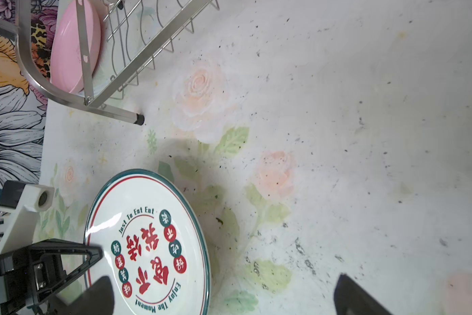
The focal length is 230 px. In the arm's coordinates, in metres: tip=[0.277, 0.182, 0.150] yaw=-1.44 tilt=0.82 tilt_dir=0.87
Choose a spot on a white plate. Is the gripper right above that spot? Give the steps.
White plate: pixel (142, 223)
Spot straight below the gripper: (310, 231)
Error right in the picture ~ -0.185 m
Error up in the picture ~ -0.004 m
Picture right, in the arm's axes = (cos(yaw), sin(yaw)) = (cos(-1.44), sin(-1.44)) = (0.130, -0.991)
Picture up, in the arm's axes = (-sin(yaw), cos(yaw)) = (0.991, 0.130)
Move = error right * picture right + error up * picture up = -0.185 * (0.130, -0.991) + (-0.004) * (0.991, 0.130) = (-0.028, 0.183) m
Target = tip + move = (0.277, 0.182) + (-0.028, 0.183) = (0.249, 0.365) m
Distance to move = sqrt((-0.028)**2 + 0.183**2) = 0.185 m
Lined up (within 0.02 m)? 0.185 >= 0.02, so no
